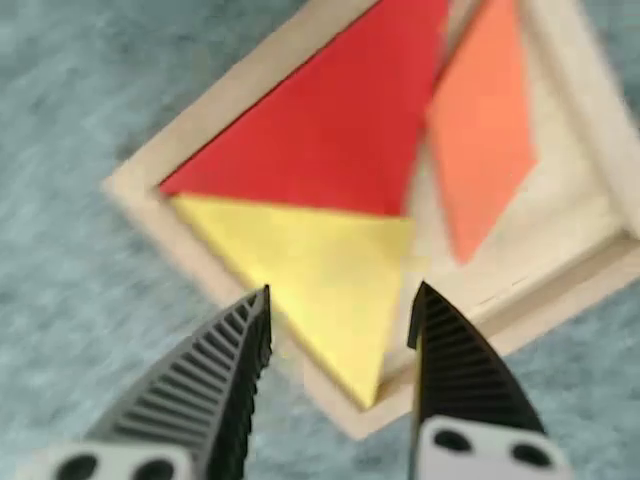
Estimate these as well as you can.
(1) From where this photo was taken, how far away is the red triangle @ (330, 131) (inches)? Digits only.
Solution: 4.8
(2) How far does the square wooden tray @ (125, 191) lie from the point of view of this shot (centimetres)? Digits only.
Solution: 12.7
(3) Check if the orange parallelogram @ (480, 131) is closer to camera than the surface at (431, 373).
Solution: No.
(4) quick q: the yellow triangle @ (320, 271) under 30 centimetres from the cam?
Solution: Yes.
